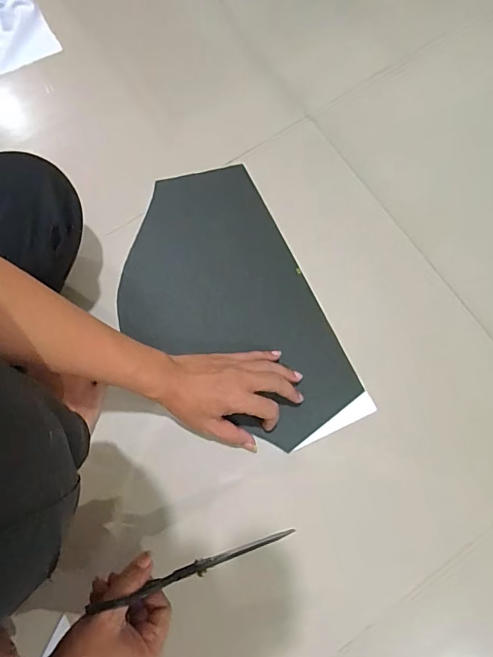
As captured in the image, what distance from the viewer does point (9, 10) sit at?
673 millimetres

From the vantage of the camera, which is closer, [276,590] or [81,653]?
[81,653]

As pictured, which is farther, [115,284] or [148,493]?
[115,284]

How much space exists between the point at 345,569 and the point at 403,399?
26.1 cm

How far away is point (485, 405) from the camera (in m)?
0.61

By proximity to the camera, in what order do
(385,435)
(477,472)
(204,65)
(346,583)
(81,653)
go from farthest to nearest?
1. (204,65)
2. (385,435)
3. (477,472)
4. (346,583)
5. (81,653)

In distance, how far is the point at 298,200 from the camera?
67.4 cm

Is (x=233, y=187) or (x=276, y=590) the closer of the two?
(x=276, y=590)

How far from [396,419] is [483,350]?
0.541 feet

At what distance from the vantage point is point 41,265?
0.44 meters

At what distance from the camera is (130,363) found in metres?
0.43

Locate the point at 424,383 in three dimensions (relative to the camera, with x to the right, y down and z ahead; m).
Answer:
(0.266, 0.084, 0.651)

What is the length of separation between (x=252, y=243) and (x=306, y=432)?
270 millimetres

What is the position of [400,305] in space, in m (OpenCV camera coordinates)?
(0.239, -0.034, 0.681)

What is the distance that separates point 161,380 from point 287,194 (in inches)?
14.50

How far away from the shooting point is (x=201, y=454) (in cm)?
54.0

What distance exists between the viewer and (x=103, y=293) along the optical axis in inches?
22.93

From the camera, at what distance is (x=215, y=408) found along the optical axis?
1.579 ft

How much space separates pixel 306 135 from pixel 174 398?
1.422 feet

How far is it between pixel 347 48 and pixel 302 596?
912 millimetres

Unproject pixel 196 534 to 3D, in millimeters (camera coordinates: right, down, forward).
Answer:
(-62, 253, 510)

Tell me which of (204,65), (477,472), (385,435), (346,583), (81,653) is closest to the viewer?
(81,653)

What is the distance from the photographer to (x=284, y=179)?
663 mm
